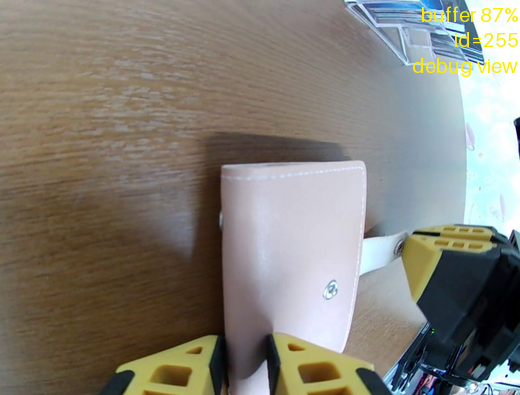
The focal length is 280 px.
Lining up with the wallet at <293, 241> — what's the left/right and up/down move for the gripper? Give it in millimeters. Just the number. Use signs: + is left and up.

(-12, 36)

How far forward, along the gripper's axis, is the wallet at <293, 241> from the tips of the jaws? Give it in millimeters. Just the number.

11

